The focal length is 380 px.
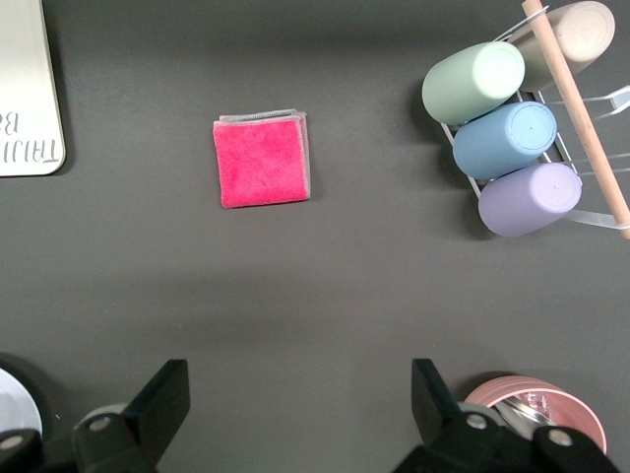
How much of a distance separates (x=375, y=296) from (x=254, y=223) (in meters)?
0.20

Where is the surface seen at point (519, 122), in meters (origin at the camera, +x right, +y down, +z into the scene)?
(0.192, -0.110, 0.360)

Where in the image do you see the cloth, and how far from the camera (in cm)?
(262, 159), 50.6 cm

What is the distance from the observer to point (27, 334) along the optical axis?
1.865ft

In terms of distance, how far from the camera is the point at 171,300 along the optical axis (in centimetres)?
55.6

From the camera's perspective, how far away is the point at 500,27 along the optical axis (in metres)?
0.49

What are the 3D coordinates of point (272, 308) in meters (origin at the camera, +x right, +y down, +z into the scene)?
(-0.067, 0.104, 0.557)

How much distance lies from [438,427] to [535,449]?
0.03 m

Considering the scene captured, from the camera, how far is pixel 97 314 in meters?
0.56

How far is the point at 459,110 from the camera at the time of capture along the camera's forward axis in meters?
0.41

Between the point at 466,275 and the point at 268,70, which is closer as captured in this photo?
the point at 268,70

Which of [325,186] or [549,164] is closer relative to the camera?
[549,164]

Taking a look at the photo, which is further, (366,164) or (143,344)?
(143,344)

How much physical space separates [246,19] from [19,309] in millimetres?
531

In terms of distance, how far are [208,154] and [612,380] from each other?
68.5cm

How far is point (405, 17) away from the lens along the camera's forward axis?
490 millimetres

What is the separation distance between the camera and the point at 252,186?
51.2 centimetres

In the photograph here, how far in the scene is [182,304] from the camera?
0.56 metres
